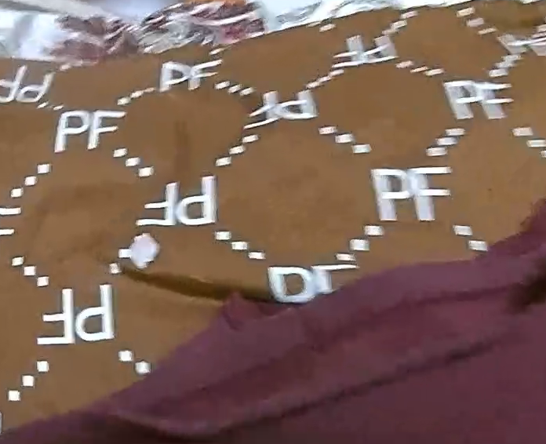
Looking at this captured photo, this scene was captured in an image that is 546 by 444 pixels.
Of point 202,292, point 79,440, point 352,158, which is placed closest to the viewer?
point 79,440

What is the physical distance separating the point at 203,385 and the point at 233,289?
0.150 feet

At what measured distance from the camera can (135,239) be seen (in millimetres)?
244

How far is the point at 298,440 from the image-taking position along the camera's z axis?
0.177m

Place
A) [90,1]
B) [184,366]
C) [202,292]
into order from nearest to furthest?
[184,366] → [202,292] → [90,1]

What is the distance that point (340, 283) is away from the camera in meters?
0.223

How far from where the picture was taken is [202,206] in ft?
0.822

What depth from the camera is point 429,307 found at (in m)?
0.213

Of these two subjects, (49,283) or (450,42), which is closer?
(49,283)

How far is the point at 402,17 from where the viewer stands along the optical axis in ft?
1.086

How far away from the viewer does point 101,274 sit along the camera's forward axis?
24.2 cm

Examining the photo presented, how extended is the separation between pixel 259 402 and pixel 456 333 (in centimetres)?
7.8

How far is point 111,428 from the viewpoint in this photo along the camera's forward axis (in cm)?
17.4

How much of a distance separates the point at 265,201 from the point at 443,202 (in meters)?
0.077

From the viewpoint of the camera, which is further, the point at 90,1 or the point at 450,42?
the point at 90,1

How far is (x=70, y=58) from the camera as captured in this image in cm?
34.5

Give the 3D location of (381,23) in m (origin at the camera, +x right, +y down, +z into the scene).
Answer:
(0.065, -0.120, 0.328)

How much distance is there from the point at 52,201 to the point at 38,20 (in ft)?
0.585

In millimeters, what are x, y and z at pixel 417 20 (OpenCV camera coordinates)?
(86, -123, 326)

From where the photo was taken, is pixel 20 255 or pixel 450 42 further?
pixel 450 42

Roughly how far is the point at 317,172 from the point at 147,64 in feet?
0.450

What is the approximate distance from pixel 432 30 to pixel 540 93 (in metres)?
0.073

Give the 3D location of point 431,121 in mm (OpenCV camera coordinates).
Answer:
(75, -49, 269)
